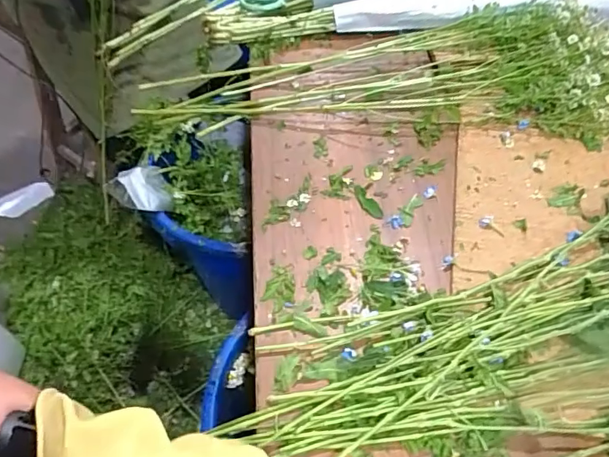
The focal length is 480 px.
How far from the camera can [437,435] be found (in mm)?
476

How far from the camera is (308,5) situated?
87.4 centimetres

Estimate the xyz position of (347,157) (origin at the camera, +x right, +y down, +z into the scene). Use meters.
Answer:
(0.064, -0.105, 0.709)

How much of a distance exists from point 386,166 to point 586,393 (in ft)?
1.227

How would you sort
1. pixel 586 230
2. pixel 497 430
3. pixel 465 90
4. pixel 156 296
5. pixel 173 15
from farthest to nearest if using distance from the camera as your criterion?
pixel 156 296 > pixel 173 15 > pixel 465 90 > pixel 586 230 > pixel 497 430

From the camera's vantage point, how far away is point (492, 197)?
647 mm

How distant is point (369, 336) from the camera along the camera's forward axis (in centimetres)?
54.0

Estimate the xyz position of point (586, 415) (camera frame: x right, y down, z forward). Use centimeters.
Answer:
(28.8, 19.2, 48.3)

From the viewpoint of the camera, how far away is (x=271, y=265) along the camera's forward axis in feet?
1.976

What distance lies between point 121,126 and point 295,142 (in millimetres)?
537

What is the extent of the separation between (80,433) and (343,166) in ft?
1.597

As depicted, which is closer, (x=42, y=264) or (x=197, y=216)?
(x=197, y=216)

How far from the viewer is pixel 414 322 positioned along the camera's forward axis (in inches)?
21.21

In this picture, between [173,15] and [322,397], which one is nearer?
[322,397]

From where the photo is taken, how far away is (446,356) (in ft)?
1.654

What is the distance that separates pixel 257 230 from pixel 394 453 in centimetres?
31.1

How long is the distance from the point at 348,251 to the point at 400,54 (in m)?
0.397

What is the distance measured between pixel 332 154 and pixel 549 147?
0.320 metres

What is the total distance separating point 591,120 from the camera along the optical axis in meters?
0.696

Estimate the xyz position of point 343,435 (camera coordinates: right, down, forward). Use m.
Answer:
(0.039, 0.206, 0.478)

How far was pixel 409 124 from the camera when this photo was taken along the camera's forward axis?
73.8 centimetres

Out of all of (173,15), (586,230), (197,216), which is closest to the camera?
(586,230)

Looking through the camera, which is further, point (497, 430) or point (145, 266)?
point (145, 266)
